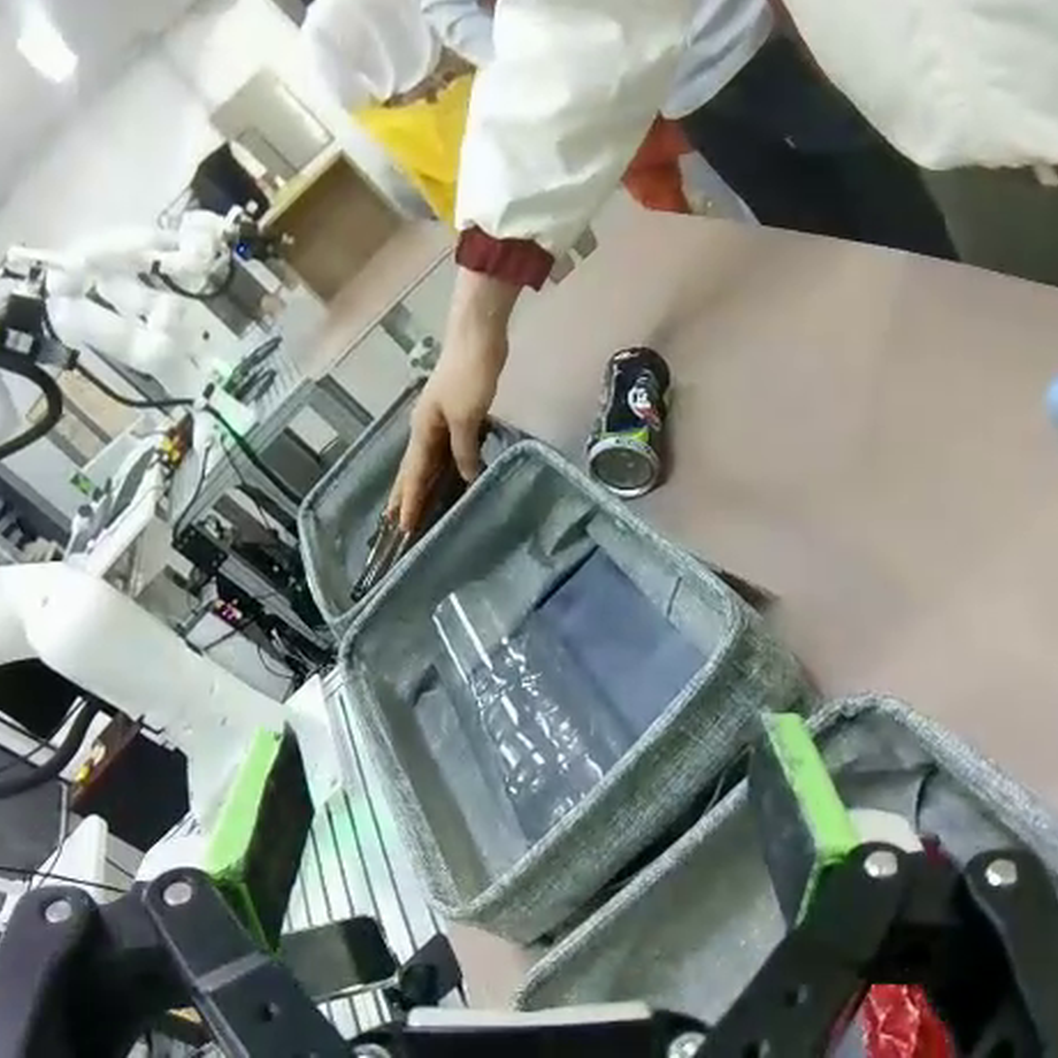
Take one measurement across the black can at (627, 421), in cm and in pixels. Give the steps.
Real size ≈ 5.1 cm
Opposite edges: (598, 420), (662, 424)
Size in pixels = √((662 - 598)² + (424 - 420)²) = 64 px
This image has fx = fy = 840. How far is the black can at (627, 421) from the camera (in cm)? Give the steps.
Depth = focal length × real size / size in pixels = 840 × 5.1 / 64 = 66.9 cm
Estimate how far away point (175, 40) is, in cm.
415.7
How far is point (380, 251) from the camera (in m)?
2.618
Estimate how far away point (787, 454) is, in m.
0.565
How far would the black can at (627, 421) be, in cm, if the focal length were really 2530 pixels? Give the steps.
Depth = focal length × real size / size in pixels = 2530 × 5.1 / 64 = 201.6 cm
